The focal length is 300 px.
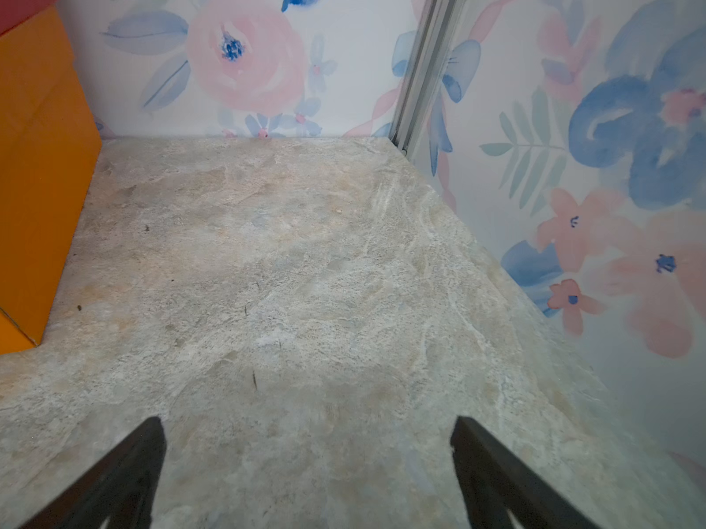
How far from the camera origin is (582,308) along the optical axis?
0.966ft

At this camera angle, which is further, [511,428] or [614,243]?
[614,243]

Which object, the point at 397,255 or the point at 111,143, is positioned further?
the point at 111,143

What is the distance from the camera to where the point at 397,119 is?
464mm

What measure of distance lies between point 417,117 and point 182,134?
1.094 ft

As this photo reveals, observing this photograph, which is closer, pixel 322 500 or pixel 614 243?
pixel 322 500

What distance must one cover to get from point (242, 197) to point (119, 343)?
0.547ft

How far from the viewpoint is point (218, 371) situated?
0.173 metres

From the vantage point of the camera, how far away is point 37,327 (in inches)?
6.25

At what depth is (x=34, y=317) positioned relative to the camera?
0.515 feet

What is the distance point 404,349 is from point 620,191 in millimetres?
208

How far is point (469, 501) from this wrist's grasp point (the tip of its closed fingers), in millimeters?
47

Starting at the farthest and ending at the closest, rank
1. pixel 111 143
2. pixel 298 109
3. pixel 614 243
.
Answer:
1. pixel 298 109
2. pixel 111 143
3. pixel 614 243

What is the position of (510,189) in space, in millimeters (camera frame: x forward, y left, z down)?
(347, -168, -76)

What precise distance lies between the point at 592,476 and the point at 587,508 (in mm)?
18

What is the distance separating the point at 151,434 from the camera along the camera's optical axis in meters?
0.079

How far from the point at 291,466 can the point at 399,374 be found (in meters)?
0.084

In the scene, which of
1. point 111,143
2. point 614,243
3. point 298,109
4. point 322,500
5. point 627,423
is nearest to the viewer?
point 322,500

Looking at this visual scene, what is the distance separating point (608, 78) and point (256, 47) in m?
0.346

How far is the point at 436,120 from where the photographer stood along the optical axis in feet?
1.428

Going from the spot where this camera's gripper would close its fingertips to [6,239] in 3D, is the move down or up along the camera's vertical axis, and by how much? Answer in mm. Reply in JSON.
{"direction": "up", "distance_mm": 64}

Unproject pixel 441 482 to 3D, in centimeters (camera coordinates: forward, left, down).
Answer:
(16.2, -4.5, 10.7)

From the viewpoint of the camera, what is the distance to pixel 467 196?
0.402m

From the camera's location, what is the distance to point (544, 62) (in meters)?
0.298

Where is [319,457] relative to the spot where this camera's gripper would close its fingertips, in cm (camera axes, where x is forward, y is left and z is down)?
(6.1, 0.7, 4.5)

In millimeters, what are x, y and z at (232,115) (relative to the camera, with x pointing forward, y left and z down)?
(384, 164, -189)

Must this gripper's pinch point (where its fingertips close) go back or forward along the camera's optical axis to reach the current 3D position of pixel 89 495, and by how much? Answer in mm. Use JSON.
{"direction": "back", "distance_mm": 37}
